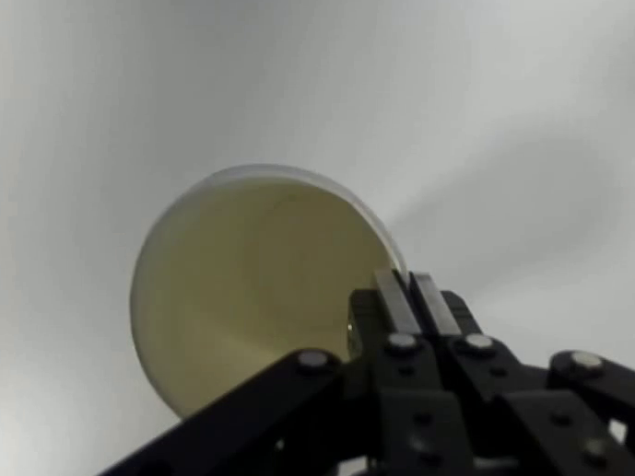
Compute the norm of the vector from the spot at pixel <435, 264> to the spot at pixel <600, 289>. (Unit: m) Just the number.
0.087
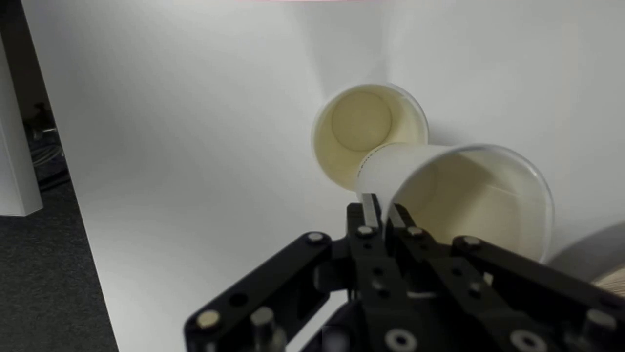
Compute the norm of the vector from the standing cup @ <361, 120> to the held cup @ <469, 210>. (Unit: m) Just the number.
0.139
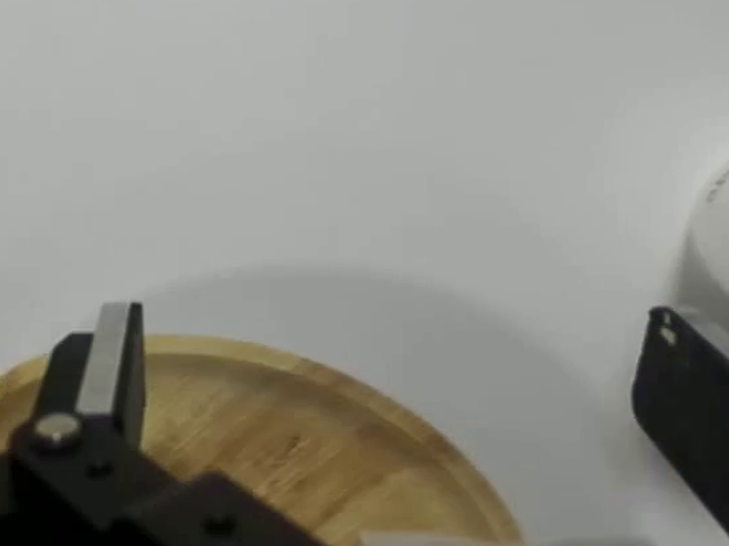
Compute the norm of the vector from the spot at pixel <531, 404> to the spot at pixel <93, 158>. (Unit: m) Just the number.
0.184
